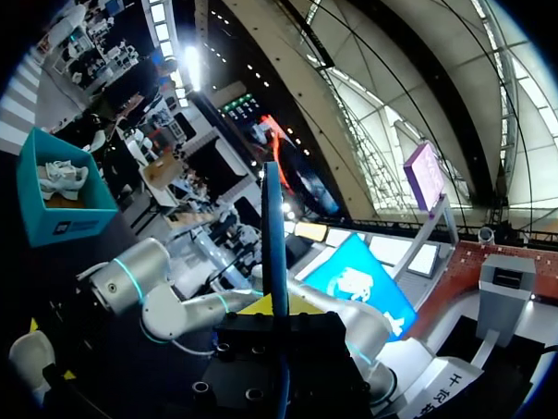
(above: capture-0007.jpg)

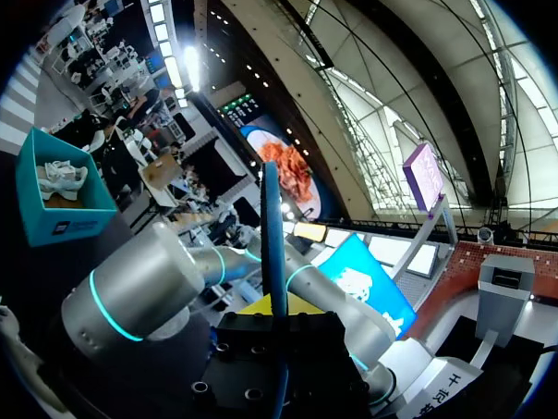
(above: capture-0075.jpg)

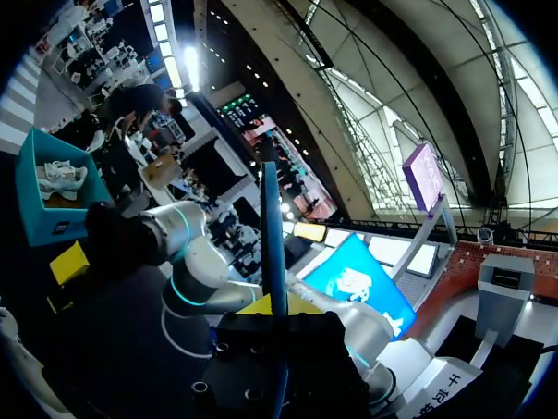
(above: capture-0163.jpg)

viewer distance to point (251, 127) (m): 6.3
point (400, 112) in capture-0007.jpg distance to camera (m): 3.9
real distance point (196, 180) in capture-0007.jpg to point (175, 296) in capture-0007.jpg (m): 5.0
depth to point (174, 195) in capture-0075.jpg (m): 3.4
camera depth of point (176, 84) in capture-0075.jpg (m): 5.1
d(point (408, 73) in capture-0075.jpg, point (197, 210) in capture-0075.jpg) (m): 5.7
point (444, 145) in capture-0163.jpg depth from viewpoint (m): 3.4
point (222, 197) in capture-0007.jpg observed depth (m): 5.5
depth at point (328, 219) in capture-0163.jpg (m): 6.6
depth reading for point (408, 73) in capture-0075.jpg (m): 2.9
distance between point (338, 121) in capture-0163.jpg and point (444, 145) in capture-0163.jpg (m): 3.4
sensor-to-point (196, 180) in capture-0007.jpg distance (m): 4.9
